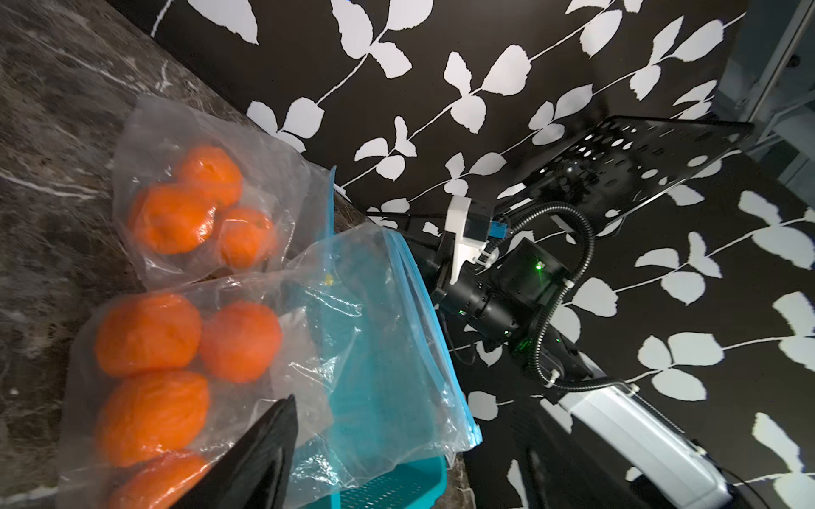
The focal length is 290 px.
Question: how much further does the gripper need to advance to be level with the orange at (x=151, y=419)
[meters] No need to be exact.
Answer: 0.06 meters

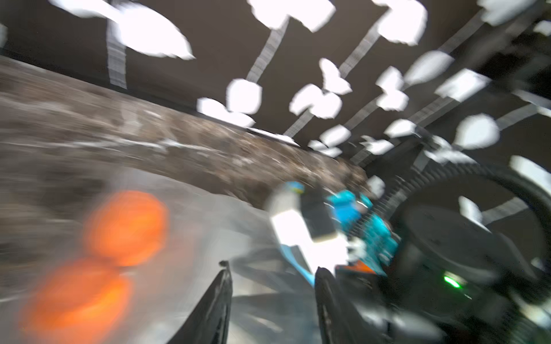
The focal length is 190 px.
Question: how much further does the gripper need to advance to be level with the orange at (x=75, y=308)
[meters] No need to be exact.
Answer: 0.05 meters

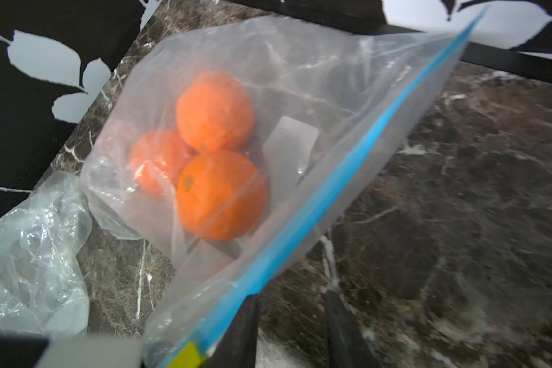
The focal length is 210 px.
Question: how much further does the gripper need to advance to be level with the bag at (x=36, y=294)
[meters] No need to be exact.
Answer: 0.12 meters

